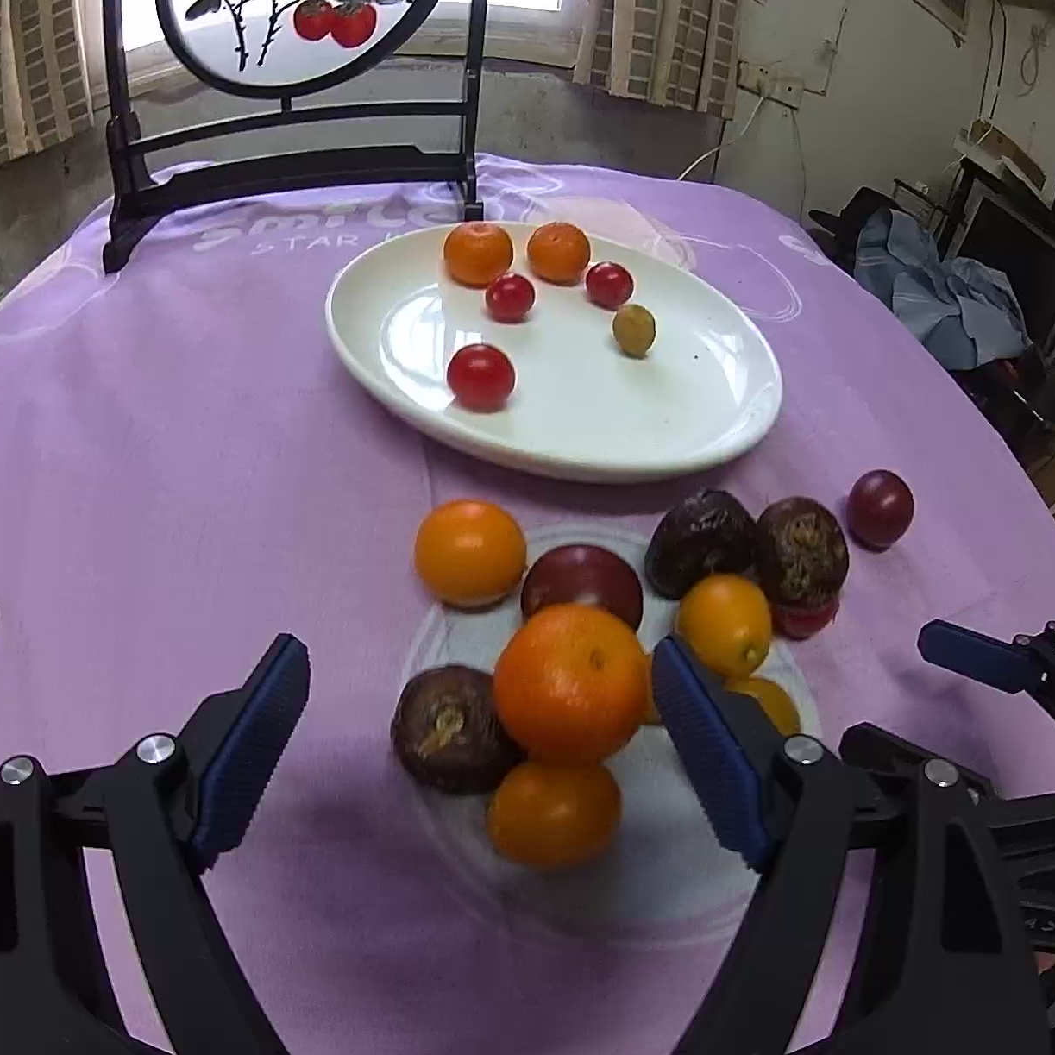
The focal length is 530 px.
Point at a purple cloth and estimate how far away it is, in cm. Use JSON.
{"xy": [153, 461], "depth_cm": 22.3}
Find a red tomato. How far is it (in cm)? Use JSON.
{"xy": [479, 372], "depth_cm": 23.3}
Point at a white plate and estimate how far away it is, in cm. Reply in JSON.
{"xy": [599, 414], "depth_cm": 25.9}
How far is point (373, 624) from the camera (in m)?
0.18
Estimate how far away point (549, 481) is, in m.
0.23
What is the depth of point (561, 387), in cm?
27.1
